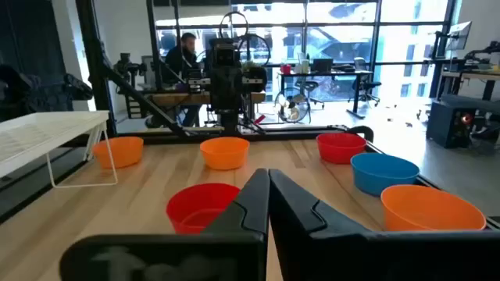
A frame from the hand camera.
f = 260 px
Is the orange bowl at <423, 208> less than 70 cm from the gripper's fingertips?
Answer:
Yes.
